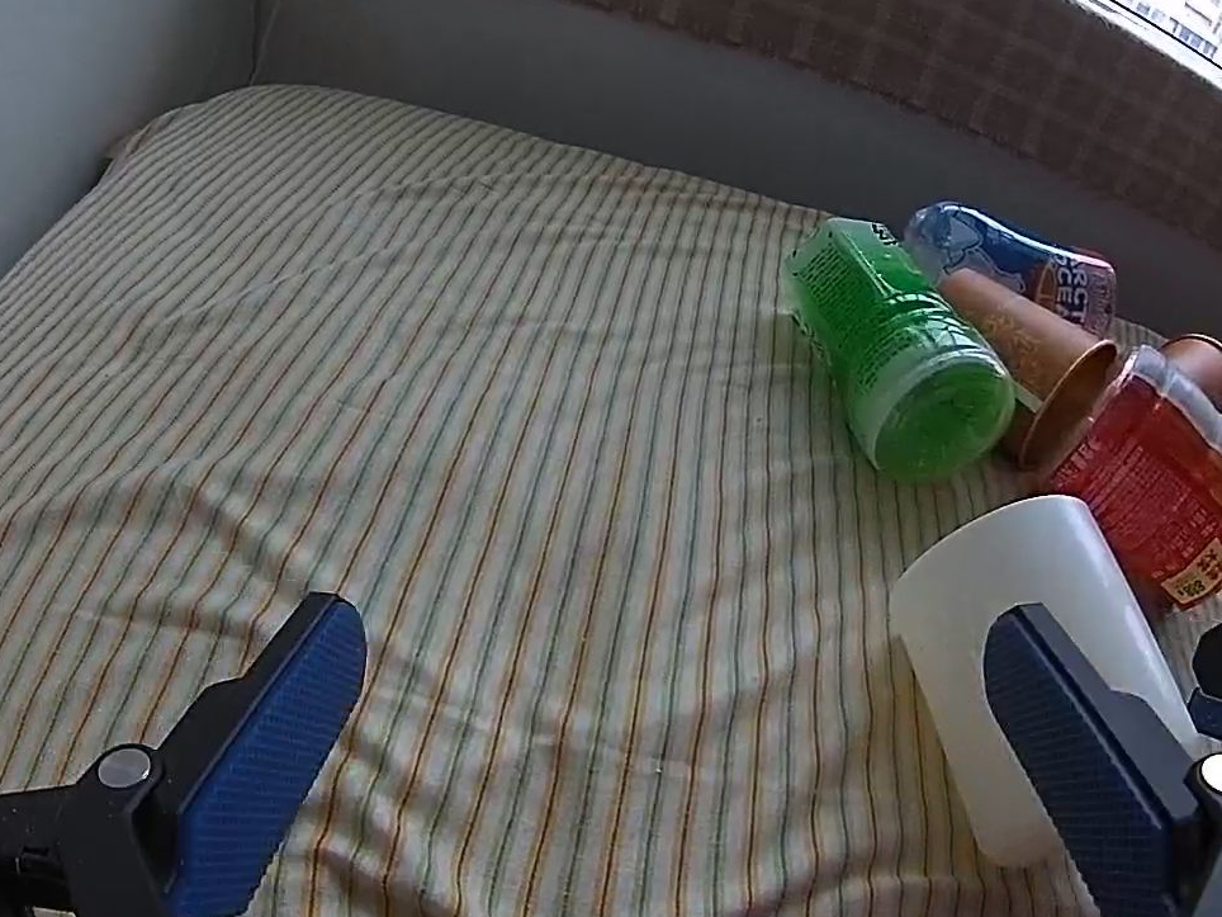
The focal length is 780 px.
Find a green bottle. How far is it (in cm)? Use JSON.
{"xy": [928, 396], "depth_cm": 27.5}
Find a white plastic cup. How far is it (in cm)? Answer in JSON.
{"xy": [1041, 551], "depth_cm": 20.2}
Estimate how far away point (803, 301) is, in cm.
34.4
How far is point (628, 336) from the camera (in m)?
0.331
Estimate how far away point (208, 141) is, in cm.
36.3
